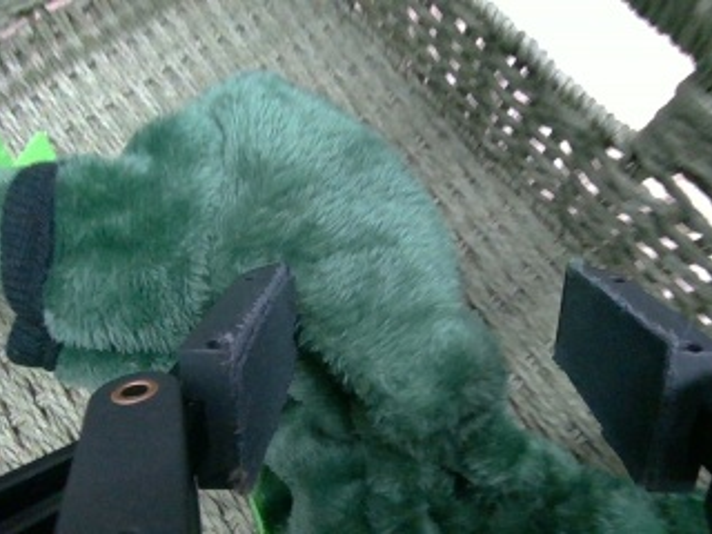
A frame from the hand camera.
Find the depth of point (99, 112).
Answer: From the viewpoint of this photo, point (99, 112) is 22.4 cm away.
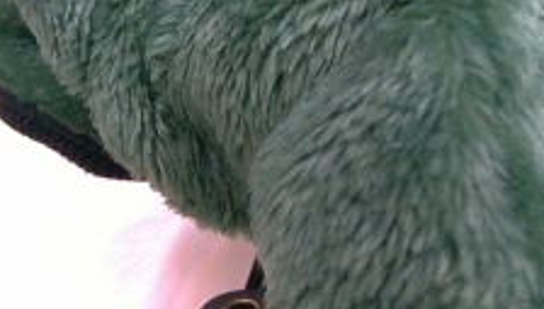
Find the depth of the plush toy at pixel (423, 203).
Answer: From the viewpoint of this photo, the plush toy at pixel (423, 203) is 5.9 cm away.
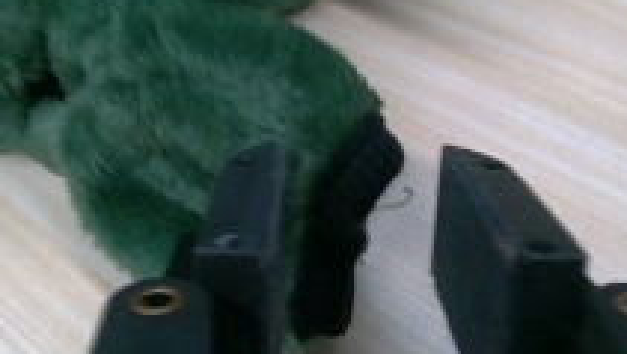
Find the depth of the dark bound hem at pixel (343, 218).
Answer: From the viewpoint of this photo, the dark bound hem at pixel (343, 218) is 11.1 cm away.
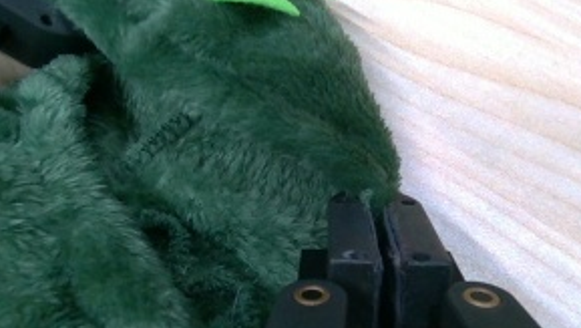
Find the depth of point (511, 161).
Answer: From the viewpoint of this photo, point (511, 161) is 11.8 cm away.
